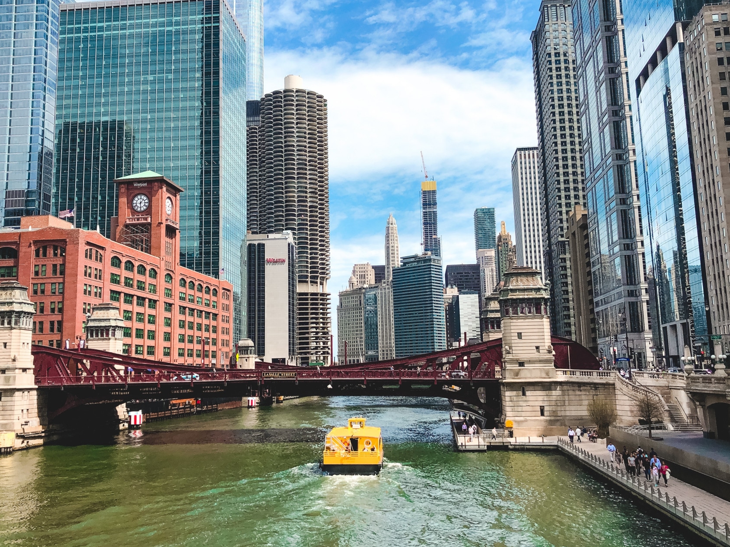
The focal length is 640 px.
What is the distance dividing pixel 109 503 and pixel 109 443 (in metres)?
31.8

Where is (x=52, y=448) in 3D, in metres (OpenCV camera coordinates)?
(-33.27, 18.66, 67.82)

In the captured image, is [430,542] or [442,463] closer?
[430,542]

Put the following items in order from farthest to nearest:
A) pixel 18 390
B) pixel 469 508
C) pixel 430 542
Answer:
1. pixel 18 390
2. pixel 469 508
3. pixel 430 542

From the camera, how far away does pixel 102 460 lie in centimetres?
6023

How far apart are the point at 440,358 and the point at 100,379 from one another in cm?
4007

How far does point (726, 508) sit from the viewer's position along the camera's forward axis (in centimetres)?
3451

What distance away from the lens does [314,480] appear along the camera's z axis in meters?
50.0

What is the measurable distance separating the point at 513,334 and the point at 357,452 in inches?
929

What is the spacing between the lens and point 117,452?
213ft

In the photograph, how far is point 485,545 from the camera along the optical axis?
33850 mm

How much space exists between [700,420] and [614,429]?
776 cm

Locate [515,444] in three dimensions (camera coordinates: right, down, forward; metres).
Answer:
(14.26, 16.23, 61.42)

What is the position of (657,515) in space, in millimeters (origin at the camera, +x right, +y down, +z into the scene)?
(16676, 13790, 37273)

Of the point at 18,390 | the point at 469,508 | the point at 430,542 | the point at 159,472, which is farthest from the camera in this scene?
the point at 18,390

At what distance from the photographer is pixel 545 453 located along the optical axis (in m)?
59.3

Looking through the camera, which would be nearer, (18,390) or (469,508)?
(469,508)

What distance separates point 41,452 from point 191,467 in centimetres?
2034

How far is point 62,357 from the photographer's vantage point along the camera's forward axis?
73796mm

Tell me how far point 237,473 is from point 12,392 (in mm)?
30614

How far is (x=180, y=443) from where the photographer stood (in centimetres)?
7150

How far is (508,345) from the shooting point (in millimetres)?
67966
